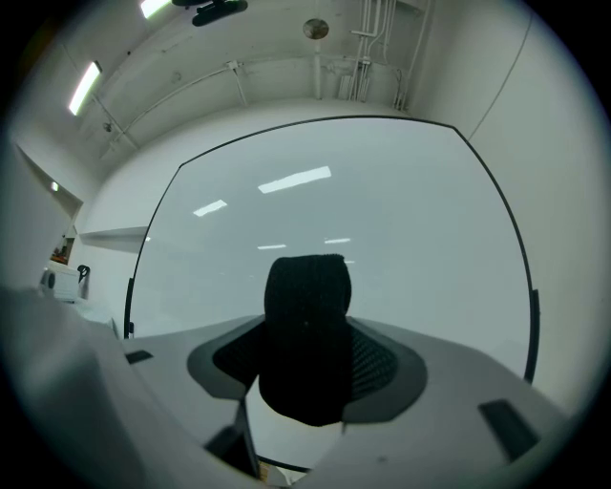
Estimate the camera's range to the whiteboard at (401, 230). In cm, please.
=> 21.0 cm.
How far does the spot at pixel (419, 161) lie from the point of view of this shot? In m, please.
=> 0.252 m.
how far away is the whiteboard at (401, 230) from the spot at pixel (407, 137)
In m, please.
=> 0.305 m.
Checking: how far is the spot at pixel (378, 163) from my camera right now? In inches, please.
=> 10.6 in.
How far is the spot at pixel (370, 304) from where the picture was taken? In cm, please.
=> 18.2 cm.
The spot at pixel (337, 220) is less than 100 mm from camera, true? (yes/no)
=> No.
